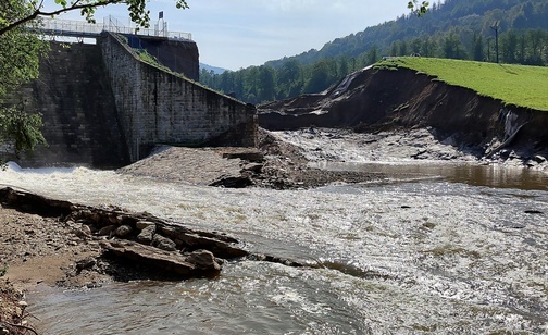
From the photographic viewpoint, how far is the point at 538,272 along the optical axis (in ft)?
33.3

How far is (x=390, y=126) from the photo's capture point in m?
57.1

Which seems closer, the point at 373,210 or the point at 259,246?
the point at 259,246

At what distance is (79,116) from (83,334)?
29.5m

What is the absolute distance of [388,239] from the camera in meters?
12.7

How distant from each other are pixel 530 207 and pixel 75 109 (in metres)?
27.5

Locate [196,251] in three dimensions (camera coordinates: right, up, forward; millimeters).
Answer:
(-1476, -1593, 9792)

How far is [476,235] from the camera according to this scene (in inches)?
520

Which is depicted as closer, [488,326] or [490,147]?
[488,326]

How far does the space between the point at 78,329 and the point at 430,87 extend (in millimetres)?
55964

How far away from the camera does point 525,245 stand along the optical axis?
40.2 ft

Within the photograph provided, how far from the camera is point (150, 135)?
31944 millimetres

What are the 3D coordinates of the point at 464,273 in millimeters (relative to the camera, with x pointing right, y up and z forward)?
(3523, -1965, 9999)

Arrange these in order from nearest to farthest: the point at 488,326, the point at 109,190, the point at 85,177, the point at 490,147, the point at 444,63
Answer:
1. the point at 488,326
2. the point at 109,190
3. the point at 85,177
4. the point at 490,147
5. the point at 444,63

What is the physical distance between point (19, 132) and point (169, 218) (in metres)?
6.23

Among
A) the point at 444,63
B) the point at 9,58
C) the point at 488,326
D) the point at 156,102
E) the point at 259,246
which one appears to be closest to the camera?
the point at 488,326

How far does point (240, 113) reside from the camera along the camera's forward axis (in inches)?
1266

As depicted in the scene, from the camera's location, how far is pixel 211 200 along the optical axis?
60.2 ft

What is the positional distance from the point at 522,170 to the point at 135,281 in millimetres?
28605

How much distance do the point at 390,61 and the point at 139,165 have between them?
49.1m

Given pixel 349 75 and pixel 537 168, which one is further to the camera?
pixel 349 75

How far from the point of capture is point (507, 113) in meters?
41.1

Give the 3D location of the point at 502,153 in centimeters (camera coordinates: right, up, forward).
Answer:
(1581, 96, 3742)
